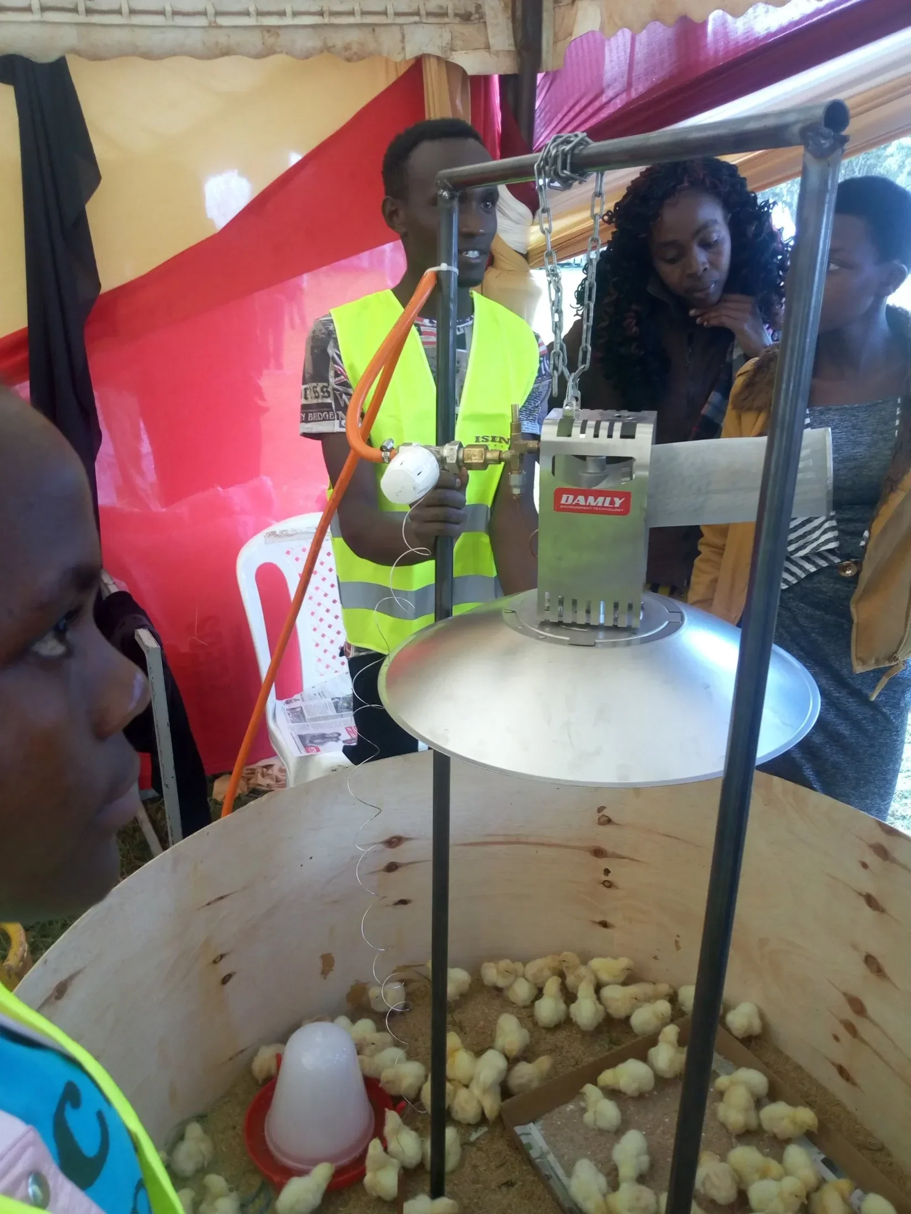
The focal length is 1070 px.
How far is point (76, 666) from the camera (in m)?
1.064
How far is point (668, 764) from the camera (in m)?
1.086
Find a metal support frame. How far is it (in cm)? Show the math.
Position in the image: (761, 577)
Endpoints: (668, 1205), (711, 126)
Apparent size = sqrt((711 - 668)**2 + (1205 - 126)**2) = 1080 px
Physical size ~ 115.7 cm
Depth = focal length * physical size / apparent size = 1070 * 115.7 / 1080 = 114.6 cm
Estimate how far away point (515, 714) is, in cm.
113.2
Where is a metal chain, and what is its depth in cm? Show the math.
Position in the image: (566, 178)
Endpoints: (564, 135), (571, 412)
Apparent size = sqrt((571 - 564)**2 + (412 - 135)**2) = 277 px
Physical size ~ 32.9 cm
Depth = focal length * physical size / apparent size = 1070 * 32.9 / 277 = 127.1 cm
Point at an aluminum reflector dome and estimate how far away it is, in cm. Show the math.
Position in the image: (587, 694)
Endpoints: (379, 683), (816, 704)
Apparent size = sqrt((816 - 379)**2 + (704 - 683)**2) = 438 px
Physical size ~ 47.4 cm
Depth = focal length * physical size / apparent size = 1070 * 47.4 / 438 = 115.8 cm
